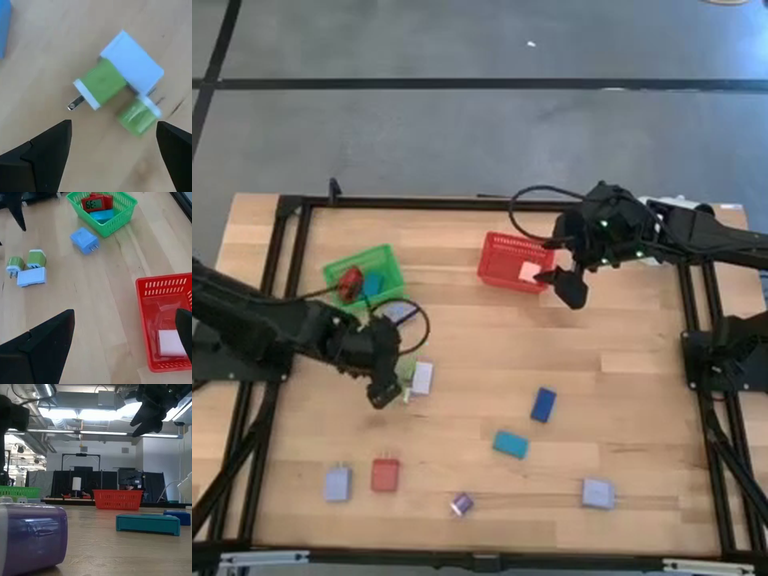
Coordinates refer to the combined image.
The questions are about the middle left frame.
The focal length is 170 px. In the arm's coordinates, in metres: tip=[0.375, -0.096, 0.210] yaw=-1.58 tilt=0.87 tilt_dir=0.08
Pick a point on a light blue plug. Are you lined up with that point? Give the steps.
Light blue plug: at (83, 240)
Where the gripper would land if lowered vertically: (131, 358)
Offset right in the image ≈ -0.095 m
Offset up in the image ≈ 0.255 m
Image right, in the arm's axes = (cos(yaw), sin(yaw)) = (cos(-1.58), sin(-1.58)) = (-0.009, -1.000)
Image up, in the arm's axes = (-sin(yaw), cos(yaw)) = (1.000, -0.009)
Move = offset right × image right + offset up × image up = -0.095 × (-0.009, -1.000) + 0.255 × (1.000, -0.009) = (0.256, 0.093) m
New position = tip + move = (0.375, -0.096) + (0.256, 0.093) = (0.631, -0.003) m
Distance to move = √(0.256² + 0.093²) = 0.272 m
Lined up (within 0.02 m)? 0.272 ≥ 0.02, so no
